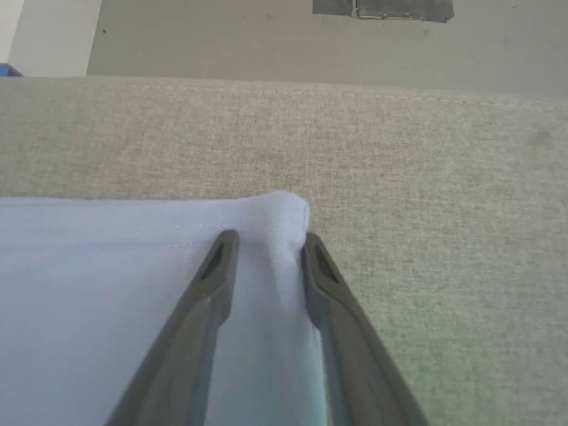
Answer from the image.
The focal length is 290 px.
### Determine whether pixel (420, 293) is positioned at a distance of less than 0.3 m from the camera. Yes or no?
yes

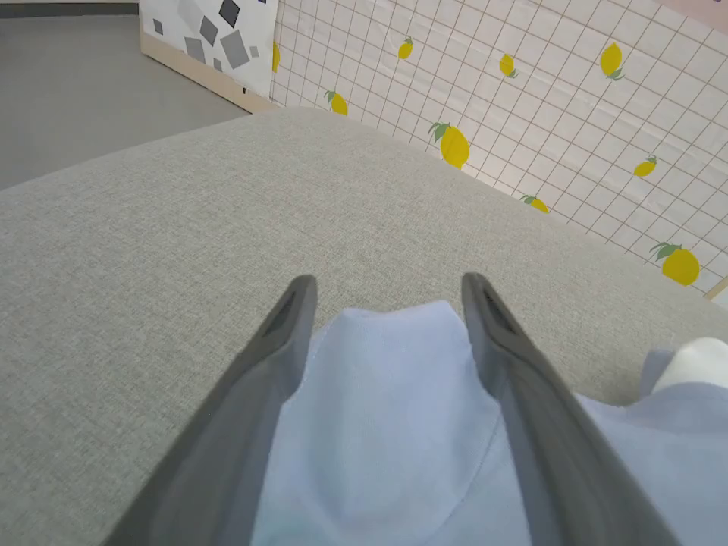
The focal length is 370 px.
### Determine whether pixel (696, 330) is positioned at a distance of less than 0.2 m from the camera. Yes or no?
no

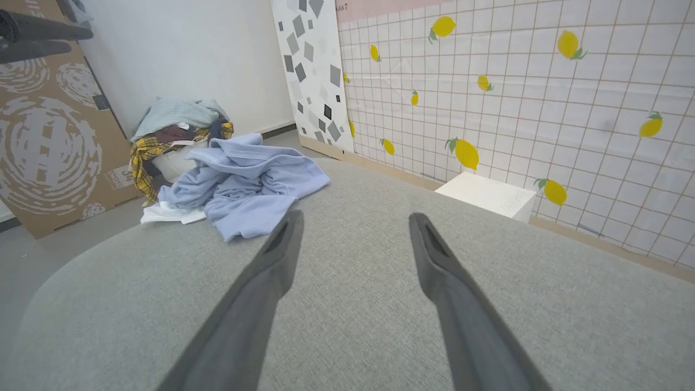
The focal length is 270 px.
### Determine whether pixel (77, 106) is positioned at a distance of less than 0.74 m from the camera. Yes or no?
no

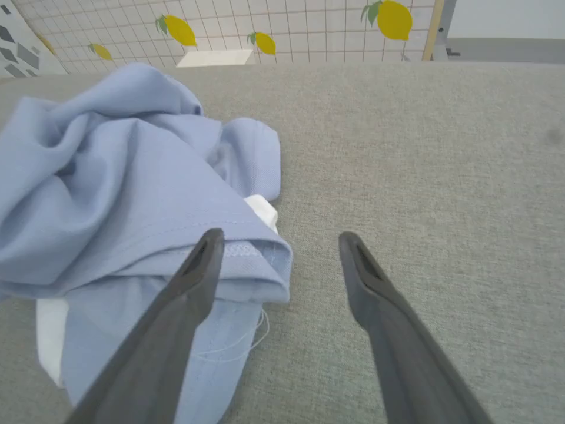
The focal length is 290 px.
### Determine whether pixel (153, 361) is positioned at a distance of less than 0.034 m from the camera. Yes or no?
no

